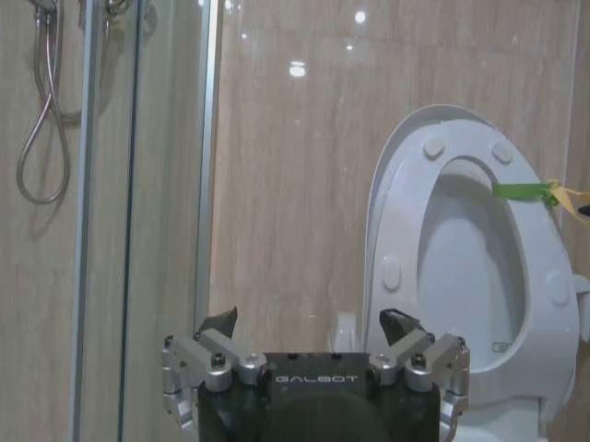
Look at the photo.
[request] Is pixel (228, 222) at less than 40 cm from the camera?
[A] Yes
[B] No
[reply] B
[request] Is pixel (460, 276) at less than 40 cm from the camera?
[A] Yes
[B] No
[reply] B
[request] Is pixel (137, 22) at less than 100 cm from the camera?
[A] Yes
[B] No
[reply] A
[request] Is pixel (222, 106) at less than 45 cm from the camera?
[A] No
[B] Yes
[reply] A
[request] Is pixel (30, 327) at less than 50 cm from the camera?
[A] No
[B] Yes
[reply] A
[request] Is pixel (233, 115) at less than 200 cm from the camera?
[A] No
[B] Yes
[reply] B
